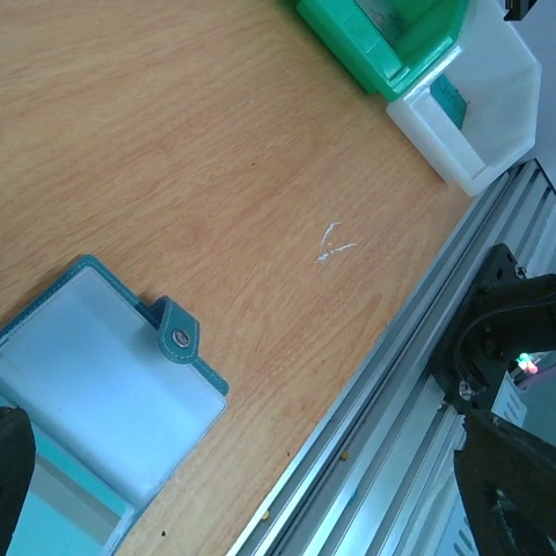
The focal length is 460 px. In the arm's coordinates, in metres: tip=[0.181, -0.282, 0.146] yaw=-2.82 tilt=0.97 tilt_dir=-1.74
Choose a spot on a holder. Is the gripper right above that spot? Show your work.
Holder: pixel (94, 395)
Where the gripper would land: (77, 438)
Gap right in the image ≈ 0.004 m
Gap up in the image ≈ 0.019 m
Image right, in the arm's axes = (cos(yaw), sin(yaw)) = (cos(-2.82), sin(-2.82)) = (-0.949, -0.316)
Image up, in the arm's axes = (-sin(yaw), cos(yaw)) = (0.316, -0.949)
Move = gap right × image right + gap up × image up = 0.004 × (-0.949, -0.316) + 0.019 × (0.316, -0.949) = (0.002, -0.019) m
Goal = tip + move = (0.181, -0.282) + (0.002, -0.019) = (0.183, -0.301) m
Length of the move = √(0.002² + (-0.019)²) = 0.019 m
Lined up (within 0.02 m)? 0.019 < 0.02, so yes
